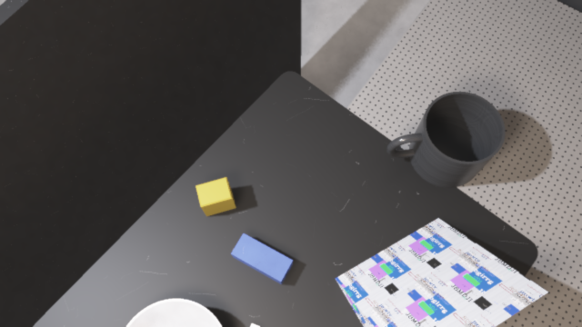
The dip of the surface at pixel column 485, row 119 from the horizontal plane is 90°.
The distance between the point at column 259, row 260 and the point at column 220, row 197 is 3.3 inches.
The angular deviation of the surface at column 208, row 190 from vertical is 90°.
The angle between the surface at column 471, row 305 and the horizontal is 44°.
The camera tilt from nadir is 22°.
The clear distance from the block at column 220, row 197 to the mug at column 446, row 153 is 7.6 inches.
